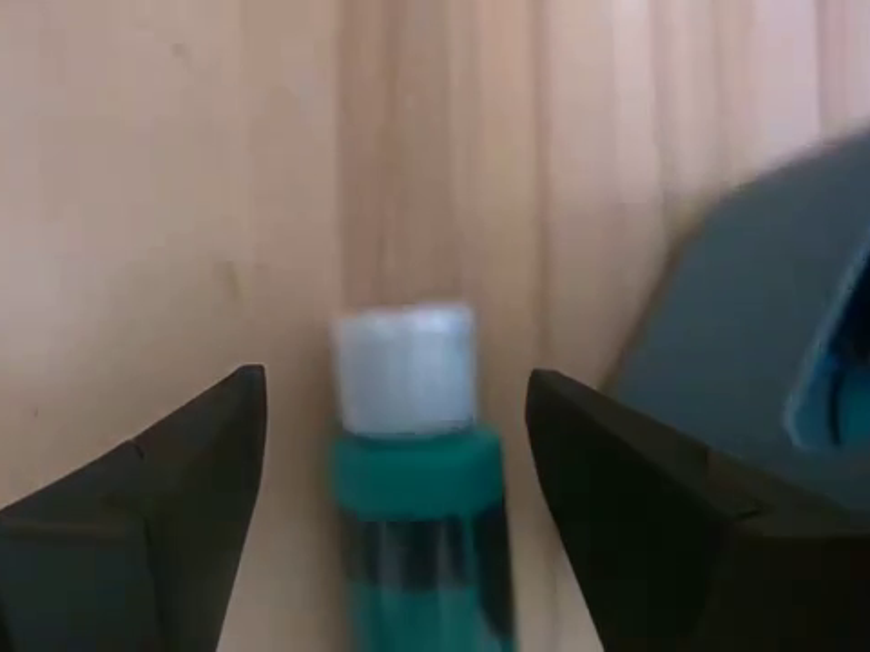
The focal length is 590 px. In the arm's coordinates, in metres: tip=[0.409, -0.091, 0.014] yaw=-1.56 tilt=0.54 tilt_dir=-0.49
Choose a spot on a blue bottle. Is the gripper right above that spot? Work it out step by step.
Blue bottle: pixel (419, 489)
Going straight down, the gripper lands at: (409, 428)
Gap right in the picture: about -0.002 m
Gap up in the picture: about -0.010 m
Picture right, in the arm's axes = (cos(yaw), sin(yaw)) = (cos(-1.56), sin(-1.56)) = (0.011, -1.000)
Picture up, in the arm's axes = (-sin(yaw), cos(yaw)) = (1.000, 0.011)
Move = gap right * picture right + gap up * picture up = -0.002 * (0.011, -1.000) + (-0.010) * (1.000, 0.011) = (-0.010, 0.002) m
New position = tip + move = (0.409, -0.091) + (-0.010, 0.002) = (0.399, -0.089) m
Length of the move = sqrt((-0.010)^2 + 0.002^2) = 0.010 m
Lined up (within 0.02 m)? 0.010 < 0.02, so yes
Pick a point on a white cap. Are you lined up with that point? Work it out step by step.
White cap: pixel (403, 346)
Going straight down, the gripper lands at: (409, 428)
Gap right in the picture: about -0.004 m
Gap up in the picture: about 0.015 m
Picture right, in the arm's axes = (cos(yaw), sin(yaw)) = (cos(-1.56), sin(-1.56)) = (0.011, -1.000)
Picture up, in the arm's axes = (-sin(yaw), cos(yaw)) = (1.000, 0.011)
Move = gap right * picture right + gap up * picture up = -0.004 * (0.011, -1.000) + 0.015 * (1.000, 0.011) = (0.015, 0.004) m
New position = tip + move = (0.409, -0.091) + (0.015, 0.004) = (0.424, -0.087) m
Length of the move = sqrt(0.015^2 + 0.004^2) = 0.016 m
Lined up (within 0.02 m)? 0.016 < 0.02, so yes
